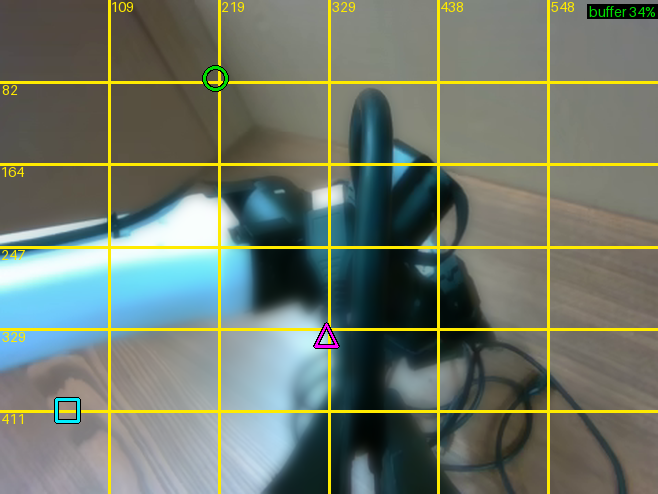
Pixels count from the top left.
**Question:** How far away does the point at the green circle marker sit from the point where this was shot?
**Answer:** That's 0.965 metres.

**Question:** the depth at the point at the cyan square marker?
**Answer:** That's 0.668 metres.

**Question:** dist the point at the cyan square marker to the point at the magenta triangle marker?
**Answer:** Around 0.397 metres, point to point.

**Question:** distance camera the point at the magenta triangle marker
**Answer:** It's 0.599 metres away.

